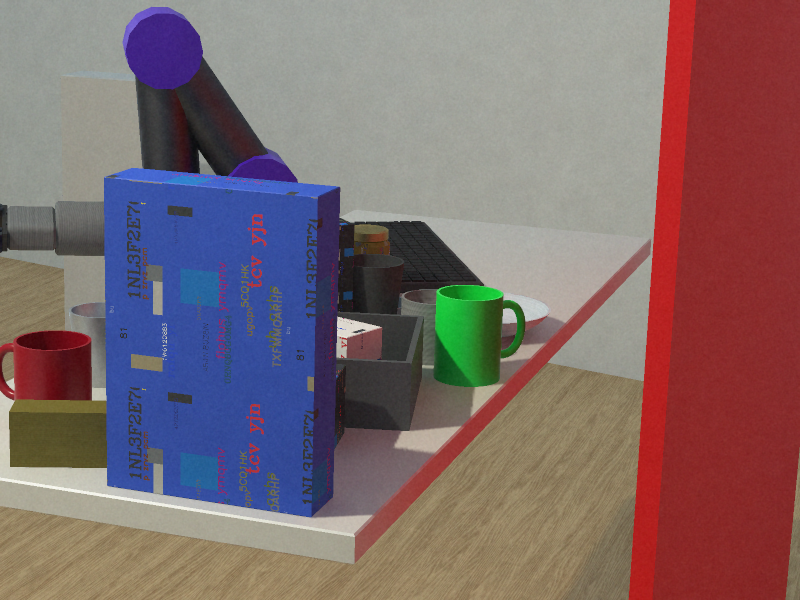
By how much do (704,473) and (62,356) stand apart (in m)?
0.658

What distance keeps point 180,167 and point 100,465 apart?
0.495 metres

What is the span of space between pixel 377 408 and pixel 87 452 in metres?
0.316

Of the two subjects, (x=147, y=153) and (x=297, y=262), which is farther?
(x=147, y=153)

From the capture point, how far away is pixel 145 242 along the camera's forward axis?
1541mm

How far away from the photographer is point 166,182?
1.522 m

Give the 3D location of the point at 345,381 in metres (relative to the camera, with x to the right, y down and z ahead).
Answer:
(-0.057, 0.085, 1.771)

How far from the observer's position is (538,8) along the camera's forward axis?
16.510 ft

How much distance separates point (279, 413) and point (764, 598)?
1194 mm

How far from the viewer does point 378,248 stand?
2.329 metres

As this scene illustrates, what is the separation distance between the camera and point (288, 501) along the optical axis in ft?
5.096

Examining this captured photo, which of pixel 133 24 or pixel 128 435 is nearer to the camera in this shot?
pixel 128 435

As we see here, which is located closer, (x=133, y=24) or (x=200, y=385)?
(x=200, y=385)

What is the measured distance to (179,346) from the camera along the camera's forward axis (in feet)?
5.097

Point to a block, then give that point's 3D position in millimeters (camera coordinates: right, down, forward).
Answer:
(58, 434), at (-332, 131, 1650)

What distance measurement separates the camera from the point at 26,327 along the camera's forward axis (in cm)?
545.2

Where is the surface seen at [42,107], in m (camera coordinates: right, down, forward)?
(-1.298, -0.699, 6.163)

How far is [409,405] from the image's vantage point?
5.885ft
